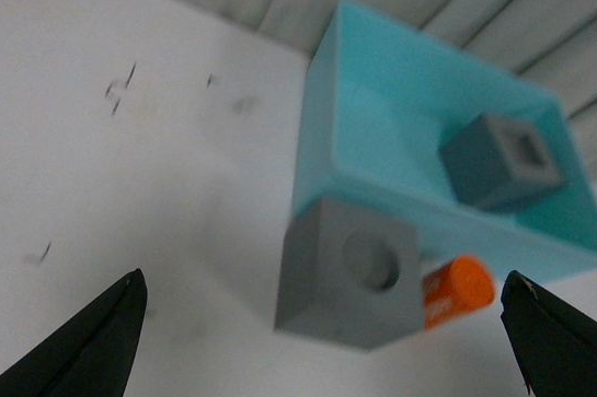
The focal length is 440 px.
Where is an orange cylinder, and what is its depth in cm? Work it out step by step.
Pixel: (459, 289)
Endpoints: (445, 266), (463, 314)
Size in the image = √((463 - 445)² + (314 - 266)²) = 51 px
Actual size ≈ 4.0 cm
Distance = focal length × actual size / size in the image = 440 × 4.0 / 51 = 34.5 cm
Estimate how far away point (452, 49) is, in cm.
50.2
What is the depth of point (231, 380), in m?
0.328
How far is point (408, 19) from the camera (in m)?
0.499
